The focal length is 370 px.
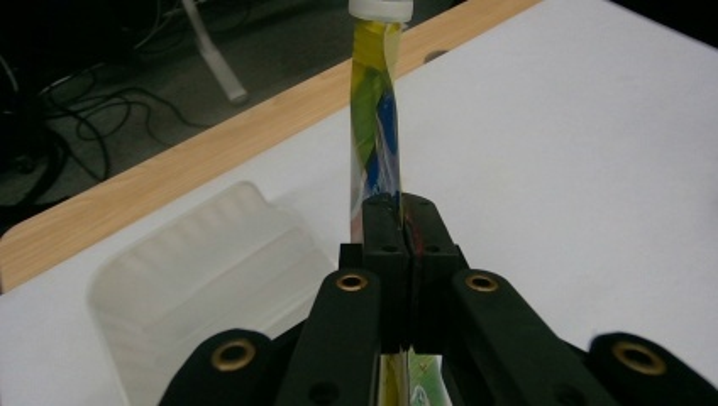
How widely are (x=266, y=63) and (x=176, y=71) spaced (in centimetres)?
38.4

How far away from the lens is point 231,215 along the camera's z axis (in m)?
0.274

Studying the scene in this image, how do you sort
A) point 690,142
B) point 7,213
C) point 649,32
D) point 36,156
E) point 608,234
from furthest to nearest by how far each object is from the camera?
point 36,156 > point 7,213 > point 649,32 > point 690,142 > point 608,234

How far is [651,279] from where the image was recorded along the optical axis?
0.300 metres

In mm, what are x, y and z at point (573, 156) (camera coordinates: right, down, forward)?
(216, -48, 370)

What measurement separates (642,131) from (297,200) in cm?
36.5

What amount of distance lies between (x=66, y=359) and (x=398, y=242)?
344 mm

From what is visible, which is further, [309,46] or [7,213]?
[309,46]

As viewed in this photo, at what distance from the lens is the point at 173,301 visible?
0.931ft

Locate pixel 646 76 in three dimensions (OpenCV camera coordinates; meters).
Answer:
(0.333, -0.147, 0.423)

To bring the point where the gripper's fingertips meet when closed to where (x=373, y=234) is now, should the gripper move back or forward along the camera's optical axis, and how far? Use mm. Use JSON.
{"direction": "back", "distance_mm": 25}

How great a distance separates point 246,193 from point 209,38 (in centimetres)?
147.8

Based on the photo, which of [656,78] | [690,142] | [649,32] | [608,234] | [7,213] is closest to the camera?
[608,234]

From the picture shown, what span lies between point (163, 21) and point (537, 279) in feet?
6.352

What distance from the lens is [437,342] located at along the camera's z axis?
0.083 metres

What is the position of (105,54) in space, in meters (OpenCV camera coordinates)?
(-1.094, -0.641, 1.572)

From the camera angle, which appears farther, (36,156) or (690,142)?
(36,156)

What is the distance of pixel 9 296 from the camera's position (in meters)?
0.326

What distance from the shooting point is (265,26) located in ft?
5.217

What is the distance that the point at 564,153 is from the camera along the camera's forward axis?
0.373 m

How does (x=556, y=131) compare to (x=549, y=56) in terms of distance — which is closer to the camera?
(x=556, y=131)

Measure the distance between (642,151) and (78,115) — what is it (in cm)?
174.5

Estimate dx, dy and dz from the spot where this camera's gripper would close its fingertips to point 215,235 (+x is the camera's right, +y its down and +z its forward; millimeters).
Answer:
(-118, 17, 163)

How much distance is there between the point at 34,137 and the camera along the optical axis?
1314mm

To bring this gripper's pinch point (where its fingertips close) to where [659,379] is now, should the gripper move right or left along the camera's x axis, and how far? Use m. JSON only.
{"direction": "right", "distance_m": 0.033}

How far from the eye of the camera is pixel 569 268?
1.017 ft

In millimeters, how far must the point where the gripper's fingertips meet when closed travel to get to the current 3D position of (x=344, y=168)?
270
